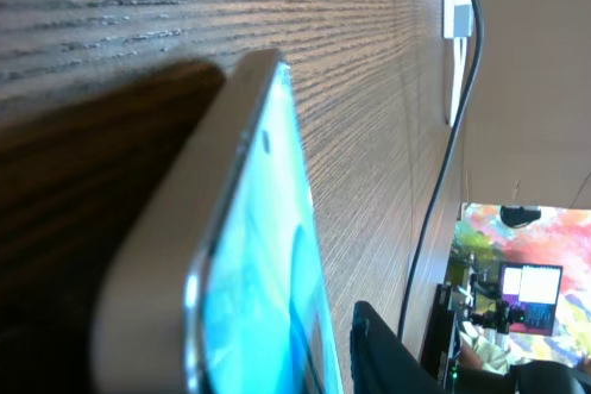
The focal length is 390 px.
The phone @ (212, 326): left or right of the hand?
left

